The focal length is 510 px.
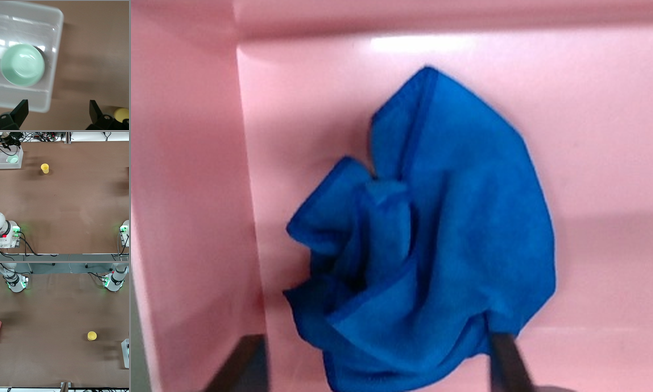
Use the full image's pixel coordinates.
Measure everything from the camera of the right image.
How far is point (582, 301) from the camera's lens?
0.947 ft

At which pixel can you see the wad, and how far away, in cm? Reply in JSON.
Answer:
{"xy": [429, 243], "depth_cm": 25.4}

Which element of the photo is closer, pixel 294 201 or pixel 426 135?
pixel 426 135

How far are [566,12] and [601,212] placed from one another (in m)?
0.108

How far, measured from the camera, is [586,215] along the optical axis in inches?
10.86

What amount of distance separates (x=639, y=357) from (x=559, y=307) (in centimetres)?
5.6

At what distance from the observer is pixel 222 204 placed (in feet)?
0.825

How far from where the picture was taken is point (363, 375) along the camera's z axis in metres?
0.272

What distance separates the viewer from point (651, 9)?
0.232m

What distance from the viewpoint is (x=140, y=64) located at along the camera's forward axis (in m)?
0.188

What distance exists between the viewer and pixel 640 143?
26.4 centimetres

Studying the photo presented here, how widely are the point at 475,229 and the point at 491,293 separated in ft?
0.107

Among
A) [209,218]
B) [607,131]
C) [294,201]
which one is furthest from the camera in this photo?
[294,201]

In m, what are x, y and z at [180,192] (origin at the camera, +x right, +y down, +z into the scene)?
(-0.088, -0.002, 0.215)

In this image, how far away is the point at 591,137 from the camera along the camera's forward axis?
265 millimetres

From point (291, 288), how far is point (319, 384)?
66 millimetres

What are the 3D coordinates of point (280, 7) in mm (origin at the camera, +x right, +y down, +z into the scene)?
(-43, -73, 194)

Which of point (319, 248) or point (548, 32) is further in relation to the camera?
point (319, 248)
